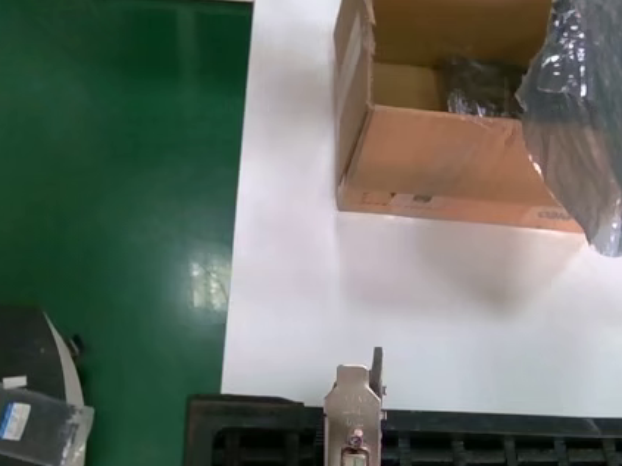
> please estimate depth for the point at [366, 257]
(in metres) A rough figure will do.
0.61 metres
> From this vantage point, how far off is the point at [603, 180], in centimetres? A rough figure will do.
38 centimetres
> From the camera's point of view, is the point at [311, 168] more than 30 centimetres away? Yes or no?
Yes
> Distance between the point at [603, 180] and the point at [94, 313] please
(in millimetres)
1104 millimetres
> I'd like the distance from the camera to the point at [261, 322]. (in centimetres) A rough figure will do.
56 centimetres
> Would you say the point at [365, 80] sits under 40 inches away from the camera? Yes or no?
Yes
